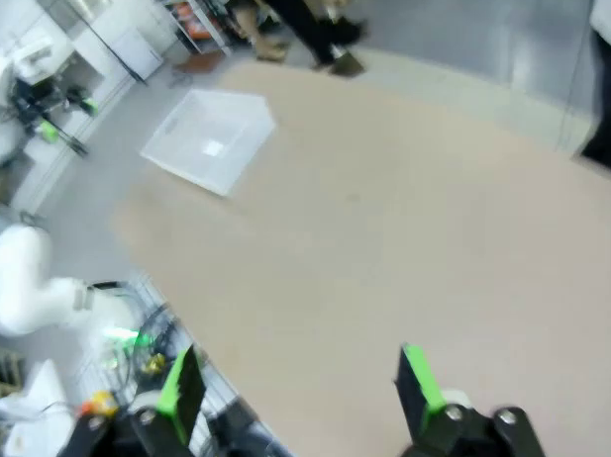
depth reading for the basket located at (210, 142) = 81.6 cm
depth reading for point (434, 365) = 40.8 cm
depth reading for point (477, 22) = 186.3 cm
depth reading for point (147, 37) = 329.2 cm
depth reading for point (353, 276) = 51.4 cm
depth reading for point (542, 341) = 35.8 cm
lens-to-point (205, 78) distance = 272.1 cm
point (444, 356) depth estimate = 40.7 cm
